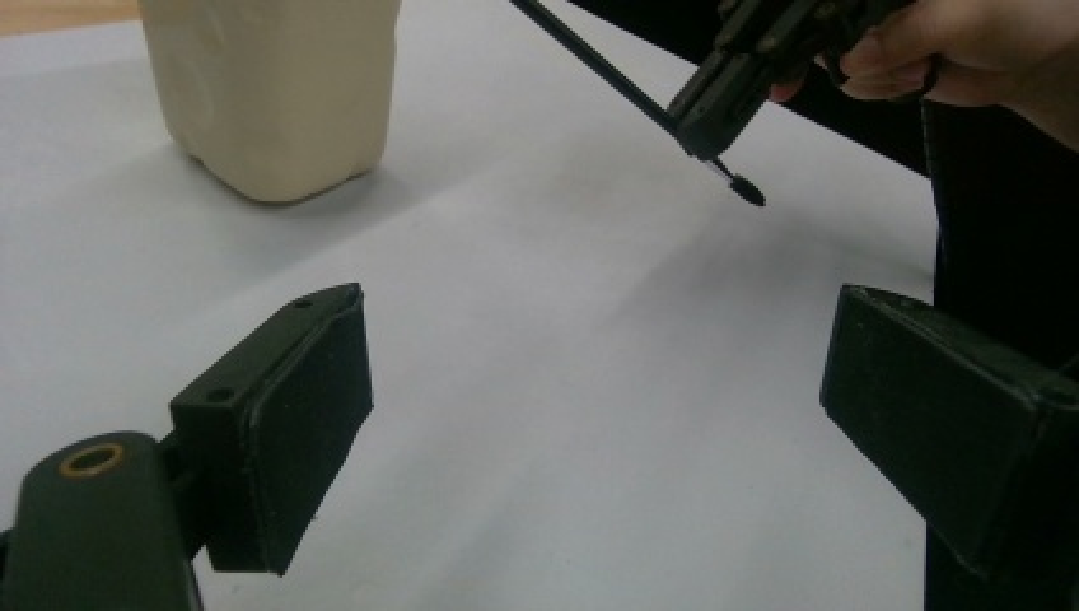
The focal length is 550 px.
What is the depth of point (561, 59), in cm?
47.8
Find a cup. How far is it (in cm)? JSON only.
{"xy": [271, 67], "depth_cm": 20.4}
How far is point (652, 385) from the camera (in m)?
0.241
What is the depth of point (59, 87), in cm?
27.5
